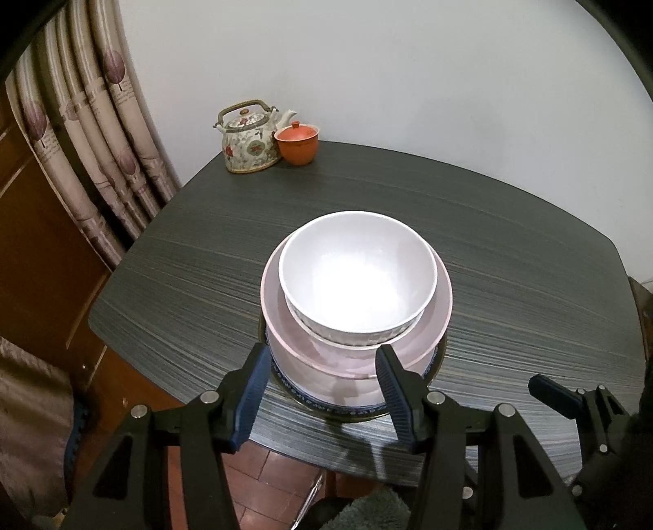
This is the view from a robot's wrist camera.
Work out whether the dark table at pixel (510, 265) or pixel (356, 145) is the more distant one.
Pixel (356, 145)
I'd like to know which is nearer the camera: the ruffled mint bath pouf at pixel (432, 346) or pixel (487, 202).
Not found
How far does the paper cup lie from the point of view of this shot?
Not in view
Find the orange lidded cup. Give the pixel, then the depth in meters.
(297, 143), 0.433 m
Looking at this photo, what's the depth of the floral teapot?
Approx. 0.443 m
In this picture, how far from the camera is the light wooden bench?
Not in this picture
